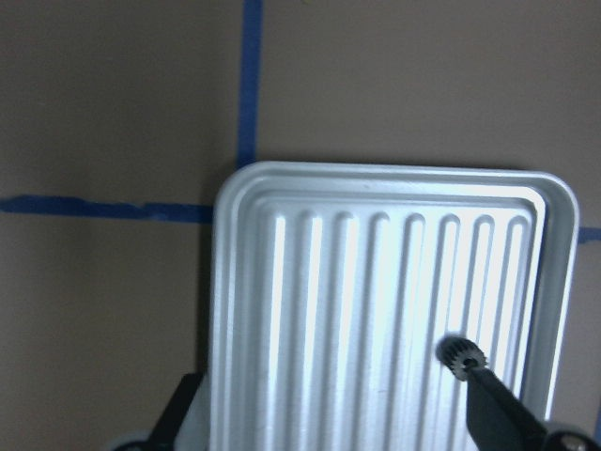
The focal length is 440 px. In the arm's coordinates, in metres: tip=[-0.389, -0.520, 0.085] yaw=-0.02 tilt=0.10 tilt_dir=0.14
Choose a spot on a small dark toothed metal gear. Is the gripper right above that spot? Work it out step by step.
Small dark toothed metal gear: at (457, 352)
Spot straight below the gripper: (307, 313)
Error right in the image: about 0.085 m
Error up in the image: about -0.024 m
Image right, in the arm's axes = (cos(yaw), sin(yaw)) = (cos(-0.02), sin(-0.02)) = (1.000, -0.020)
Image up, in the arm's axes = (-sin(yaw), cos(yaw)) = (0.020, 1.000)
Move = error right * image right + error up * image up = 0.085 * (1.000, -0.020) + (-0.024) * (0.020, 1.000) = (0.085, -0.026) m
New position = tip + move = (-0.389, -0.520) + (0.085, -0.026) = (-0.304, -0.546) m
Length of the move = sqrt(0.085^2 + (-0.026)^2) = 0.089 m
Lined up (within 0.02 m)? 0.089 >= 0.02, so no
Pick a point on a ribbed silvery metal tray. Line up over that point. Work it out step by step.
Ribbed silvery metal tray: at (347, 265)
Spot straight below the gripper: (307, 313)
Error right in the image: about 0.023 m
Error up in the image: about 0.027 m
Image right, in the arm's axes = (cos(yaw), sin(yaw)) = (cos(-0.02), sin(-0.02)) = (1.000, -0.020)
Image up, in the arm's axes = (-sin(yaw), cos(yaw)) = (0.020, 1.000)
Move = error right * image right + error up * image up = 0.023 * (1.000, -0.020) + 0.027 * (0.020, 1.000) = (0.024, 0.027) m
New position = tip + move = (-0.389, -0.520) + (0.024, 0.027) = (-0.365, -0.493) m
Length of the move = sqrt(0.024^2 + 0.027^2) = 0.036 m
Already lined up (within 0.02 m)? 0.036 >= 0.02, so no
